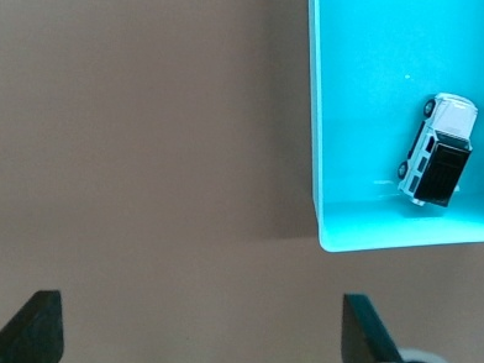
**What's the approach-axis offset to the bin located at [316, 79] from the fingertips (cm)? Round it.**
about 31 centimetres

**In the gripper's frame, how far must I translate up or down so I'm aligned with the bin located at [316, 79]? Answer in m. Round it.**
0.07 metres up

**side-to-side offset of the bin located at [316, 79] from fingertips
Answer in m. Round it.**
0.09 metres right

